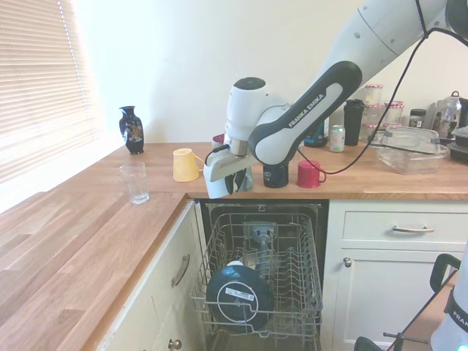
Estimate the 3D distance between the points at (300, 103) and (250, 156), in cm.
28.7
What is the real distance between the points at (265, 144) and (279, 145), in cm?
2.8
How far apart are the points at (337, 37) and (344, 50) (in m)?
0.041
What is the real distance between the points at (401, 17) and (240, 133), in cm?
37.3
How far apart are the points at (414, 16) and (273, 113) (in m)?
0.285
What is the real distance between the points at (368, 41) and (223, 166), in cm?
41.7
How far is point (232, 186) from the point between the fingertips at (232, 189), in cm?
3.9
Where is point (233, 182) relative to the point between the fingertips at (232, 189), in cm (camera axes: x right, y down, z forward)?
0.2, -2.3, -4.4
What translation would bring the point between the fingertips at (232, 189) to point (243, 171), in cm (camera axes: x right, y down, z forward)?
3.0, -5.5, -5.0
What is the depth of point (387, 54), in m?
0.486
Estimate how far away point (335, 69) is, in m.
0.494
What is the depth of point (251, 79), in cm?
65.5
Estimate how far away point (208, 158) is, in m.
0.716
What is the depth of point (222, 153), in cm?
73.2
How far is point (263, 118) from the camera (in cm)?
63.0
